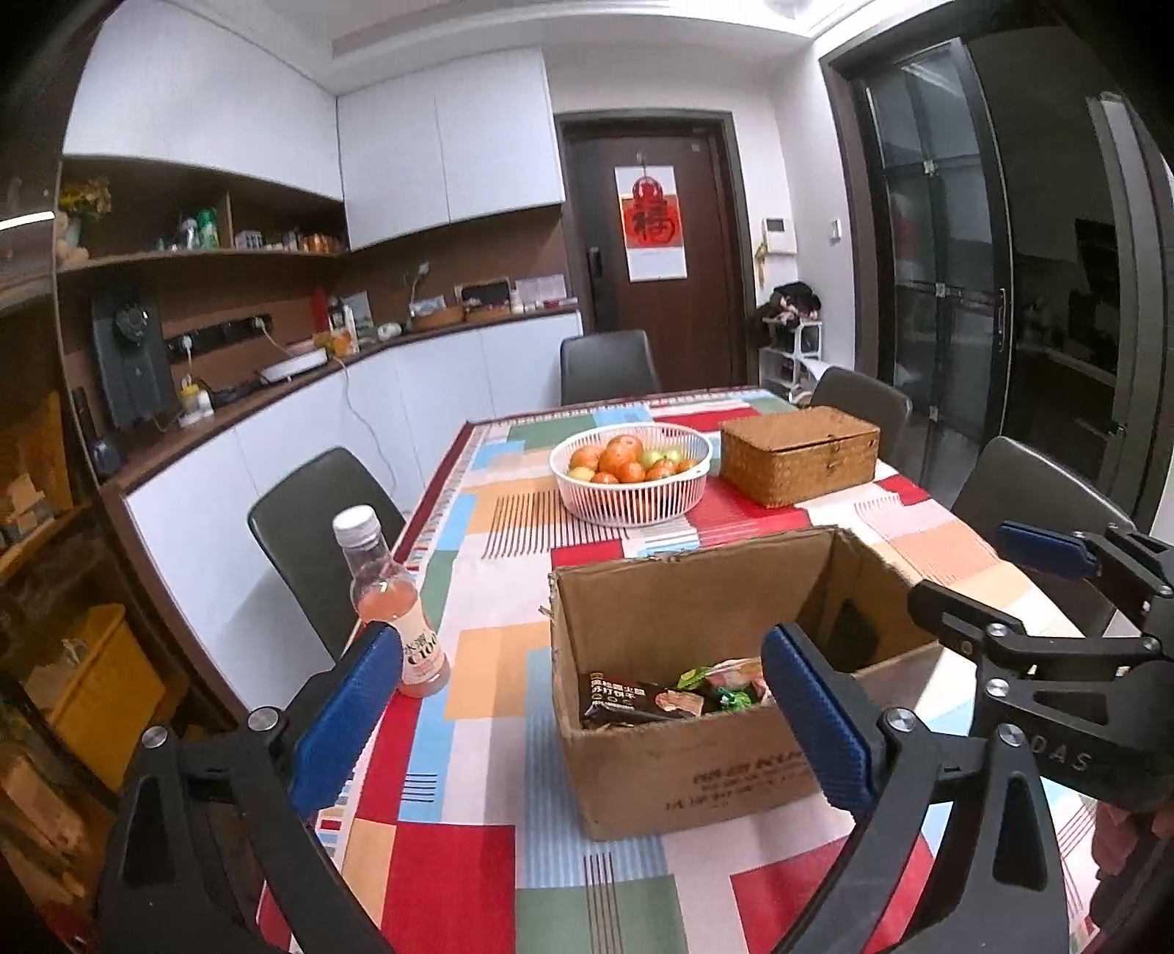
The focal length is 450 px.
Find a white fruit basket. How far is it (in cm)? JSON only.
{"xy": [609, 505], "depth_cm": 63.0}
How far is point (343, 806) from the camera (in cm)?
28.0
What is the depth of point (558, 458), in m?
0.743
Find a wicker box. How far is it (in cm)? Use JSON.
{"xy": [784, 459], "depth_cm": 60.2}
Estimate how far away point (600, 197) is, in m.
2.048
